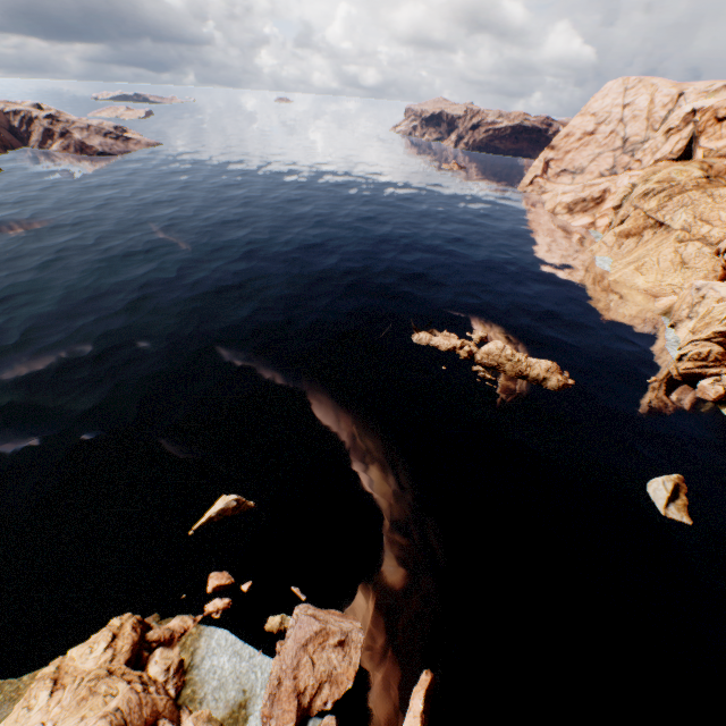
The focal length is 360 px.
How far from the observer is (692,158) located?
235 feet

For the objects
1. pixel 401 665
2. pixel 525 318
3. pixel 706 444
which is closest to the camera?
pixel 401 665

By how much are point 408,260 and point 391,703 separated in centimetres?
5620

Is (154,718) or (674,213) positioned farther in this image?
(674,213)

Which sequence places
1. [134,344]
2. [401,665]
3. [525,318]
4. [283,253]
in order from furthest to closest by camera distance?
[283,253] > [525,318] > [134,344] > [401,665]

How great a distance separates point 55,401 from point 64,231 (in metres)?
46.6

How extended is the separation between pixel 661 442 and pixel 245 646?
3709 centimetres

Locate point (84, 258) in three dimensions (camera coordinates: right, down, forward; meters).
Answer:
(-42.51, -16.02, 55.41)

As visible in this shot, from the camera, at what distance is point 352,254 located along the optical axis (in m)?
62.5

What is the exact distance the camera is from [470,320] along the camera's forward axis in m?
47.8

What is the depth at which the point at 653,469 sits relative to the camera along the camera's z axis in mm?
30719

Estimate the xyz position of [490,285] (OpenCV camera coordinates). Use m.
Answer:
(19.84, -12.08, 56.44)

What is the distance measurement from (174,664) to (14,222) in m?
80.8

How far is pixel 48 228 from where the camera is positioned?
209 ft

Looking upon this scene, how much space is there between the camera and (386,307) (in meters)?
49.1

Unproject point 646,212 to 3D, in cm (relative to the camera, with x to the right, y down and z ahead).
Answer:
(4953, -2631, 6353)

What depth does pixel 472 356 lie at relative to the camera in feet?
135

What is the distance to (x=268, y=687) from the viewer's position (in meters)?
17.5

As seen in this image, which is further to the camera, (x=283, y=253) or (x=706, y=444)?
(x=283, y=253)

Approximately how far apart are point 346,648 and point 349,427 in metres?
16.4

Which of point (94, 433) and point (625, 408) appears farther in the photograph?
point (625, 408)

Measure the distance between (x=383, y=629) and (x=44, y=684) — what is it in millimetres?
16228

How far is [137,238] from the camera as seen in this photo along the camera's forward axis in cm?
6238
